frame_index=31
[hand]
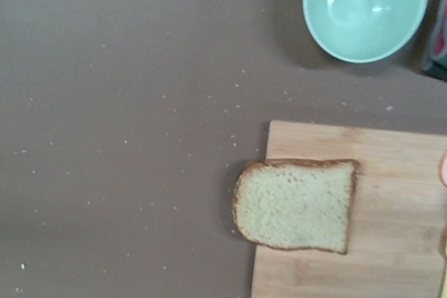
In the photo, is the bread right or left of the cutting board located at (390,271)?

left

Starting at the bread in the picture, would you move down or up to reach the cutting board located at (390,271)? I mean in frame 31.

down

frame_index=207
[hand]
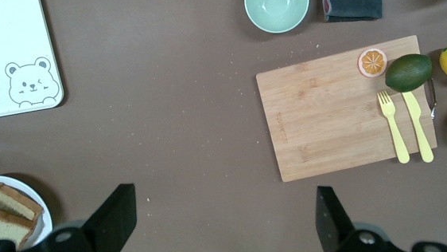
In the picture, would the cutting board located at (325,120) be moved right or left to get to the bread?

left

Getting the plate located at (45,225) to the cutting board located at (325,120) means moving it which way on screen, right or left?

right

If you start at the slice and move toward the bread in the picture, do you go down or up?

down

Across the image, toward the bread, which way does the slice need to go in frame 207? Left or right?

left

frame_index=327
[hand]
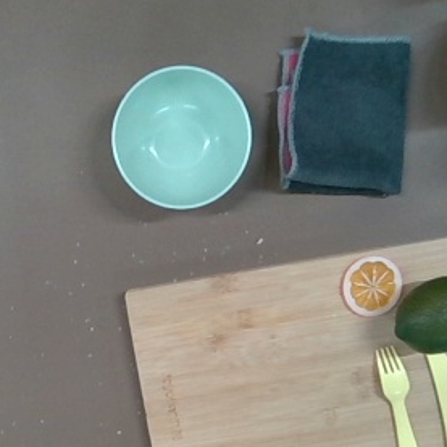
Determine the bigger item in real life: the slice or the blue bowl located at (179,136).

the blue bowl

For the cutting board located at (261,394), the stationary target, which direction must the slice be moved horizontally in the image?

left

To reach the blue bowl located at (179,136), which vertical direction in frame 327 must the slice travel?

up

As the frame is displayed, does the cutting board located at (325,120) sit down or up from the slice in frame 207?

down

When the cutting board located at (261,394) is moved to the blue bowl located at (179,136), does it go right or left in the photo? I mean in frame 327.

left

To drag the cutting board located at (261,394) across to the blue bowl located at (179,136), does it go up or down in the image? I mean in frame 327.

up

